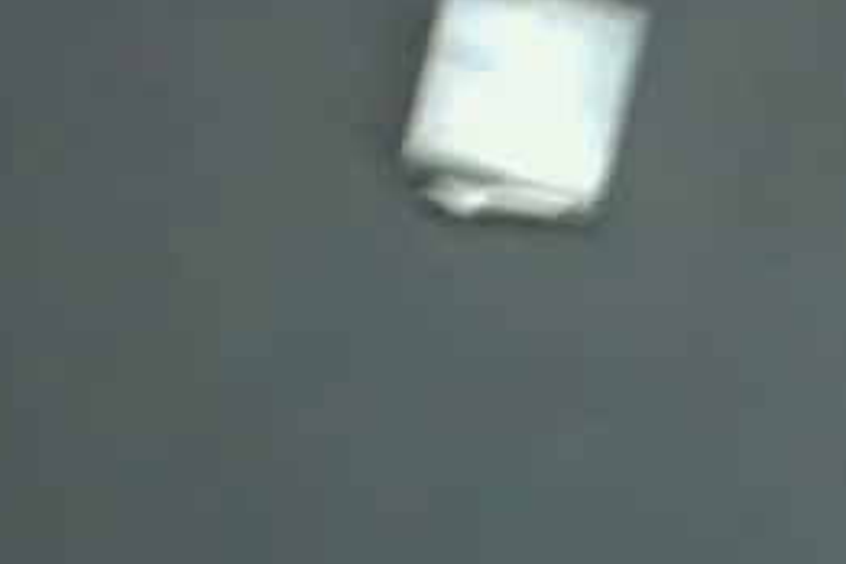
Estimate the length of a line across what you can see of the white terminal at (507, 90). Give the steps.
Physical span ≈ 2.6 cm
Edges: (418, 68), (622, 120)
Span in the image = √((622 − 418)² + (120 − 68)²) = 211 px
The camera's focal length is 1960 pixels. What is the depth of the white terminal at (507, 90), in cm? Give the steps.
Distance = focal length × physical span ÷ span in the image = 1960 × 2.6 ÷ 211 = 24.2 cm
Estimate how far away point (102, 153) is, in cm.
24.7
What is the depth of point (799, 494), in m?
0.25
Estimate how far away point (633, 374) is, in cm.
24.8
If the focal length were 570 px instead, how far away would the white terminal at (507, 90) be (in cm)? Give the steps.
Distance = focal length × physical span ÷ span in the image = 570 × 2.6 ÷ 211 = 7.0 cm
